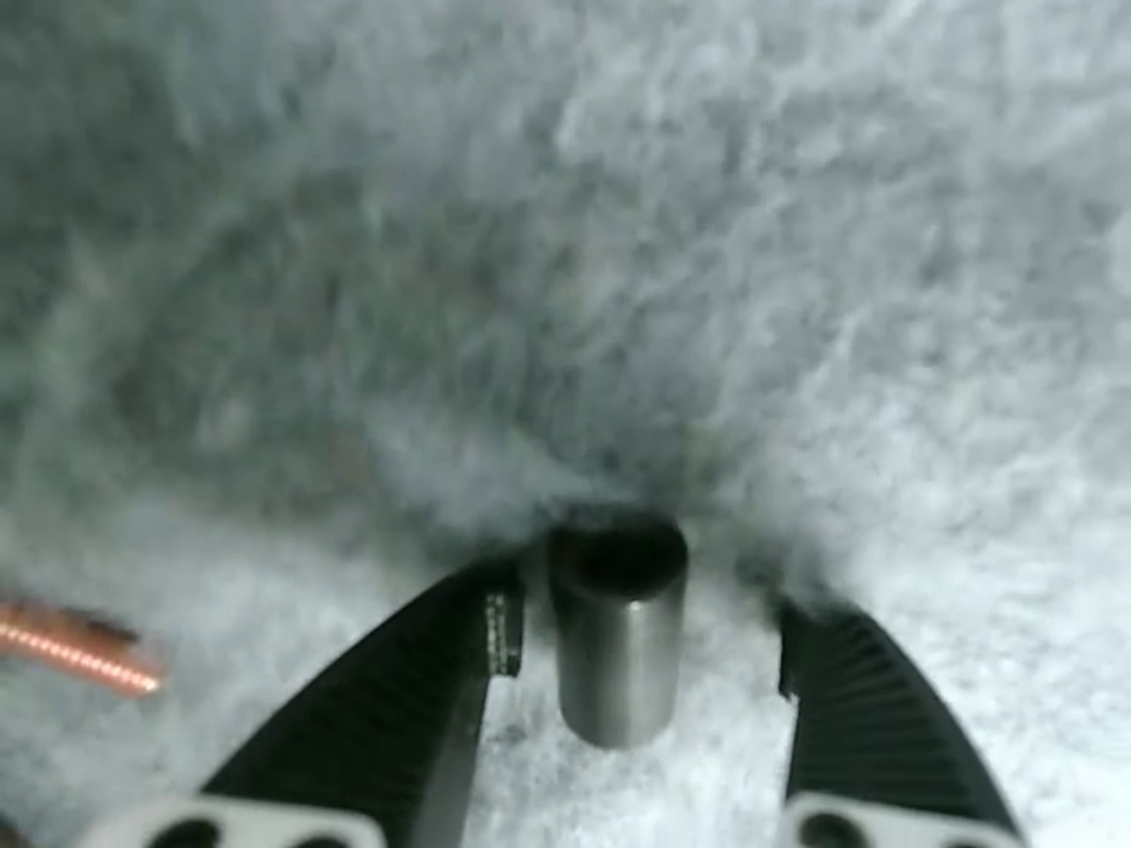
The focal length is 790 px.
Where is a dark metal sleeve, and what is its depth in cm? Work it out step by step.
Location: (619, 642)
Edges: (557, 631), (681, 631)
Apparent span = 681 - 557 = 124 px
Actual span: about 1.7 cm
Distance = focal length * actual span / apparent span = 790 * 1.7 / 124 = 10.8 cm
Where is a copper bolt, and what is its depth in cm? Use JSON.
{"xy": [62, 649], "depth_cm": 12.4}
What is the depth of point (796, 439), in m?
0.101
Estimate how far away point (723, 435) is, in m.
0.101
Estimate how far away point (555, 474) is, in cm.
10.6
